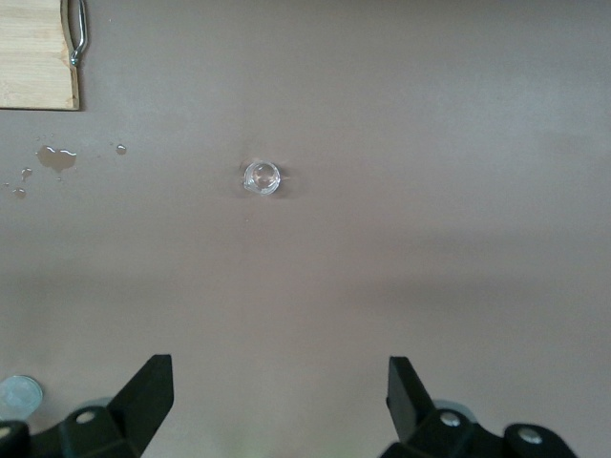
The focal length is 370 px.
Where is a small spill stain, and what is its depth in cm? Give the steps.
Location: (62, 159)
Edge pixels: (38, 155), (74, 164)
Span in pixels = sqrt((74 - 38)**2 + (164 - 155)**2) = 37 px
Physical span ~ 5.5 cm
Distance from the camera = focal length * physical span / span in pixels = 370 * 5.5 / 37 = 55.0 cm
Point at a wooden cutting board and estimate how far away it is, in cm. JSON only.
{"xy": [36, 71], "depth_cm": 51.5}
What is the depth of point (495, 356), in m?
0.640
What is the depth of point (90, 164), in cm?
56.0
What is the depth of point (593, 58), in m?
0.540
